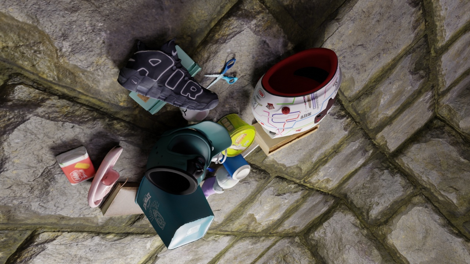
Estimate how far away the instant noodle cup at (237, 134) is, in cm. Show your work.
Edges: (230, 113), (241, 152)
Physical size parallel to the image plane ≈ 14.7 cm
Size in pixels = √((241 - 230)² + (152 - 113)²) = 41 px
Focal length ≈ 340 px
Distance = focal length × physical size / size in pixels = 340 × 14.7 / 41 = 121.9 cm
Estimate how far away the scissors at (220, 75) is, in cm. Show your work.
Edges: (207, 86), (237, 80)
Physical size parallel to the image plane ≈ 9.4 cm
Size in pixels = √((237 - 207)² + (86 - 80)²) = 31 px
Distance = focal length × physical size / size in pixels = 340 × 9.4 / 31 = 103.1 cm
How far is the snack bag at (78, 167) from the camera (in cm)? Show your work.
Edges: (69, 150), (83, 181)
Physical size parallel to the image plane ≈ 9.6 cm
Size in pixels = √((83 - 69)² + (181 - 150)²) = 34 px
Distance = focal length × physical size / size in pixels = 340 × 9.6 / 34 = 96.0 cm
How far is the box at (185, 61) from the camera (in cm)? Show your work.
Edges: (189, 56), (140, 106)
Physical size parallel to the image plane ≈ 19.0 cm
Size in pixels = √((189 - 140)² + (106 - 56)²) = 70 px
Distance = focal length × physical size / size in pixels = 340 × 19.0 / 70 = 92.3 cm
